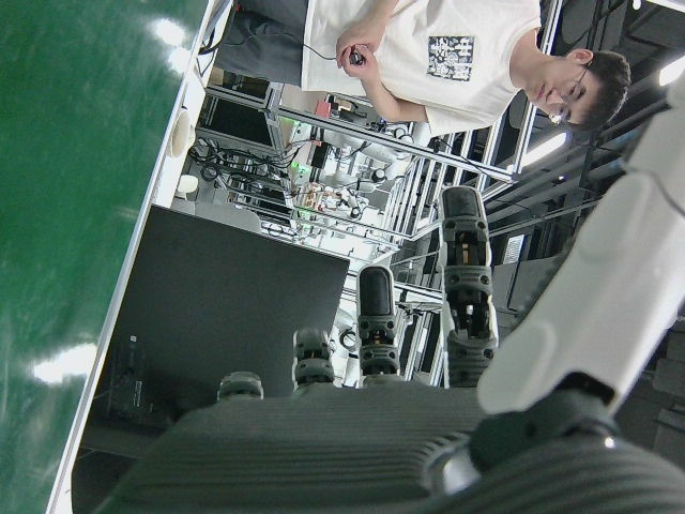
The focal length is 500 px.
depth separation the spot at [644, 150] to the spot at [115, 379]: 59 cm.
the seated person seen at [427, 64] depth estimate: 142 cm.
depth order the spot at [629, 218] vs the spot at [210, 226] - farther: The spot at [210, 226].
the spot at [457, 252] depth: 19 cm.
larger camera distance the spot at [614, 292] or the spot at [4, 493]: The spot at [4, 493].
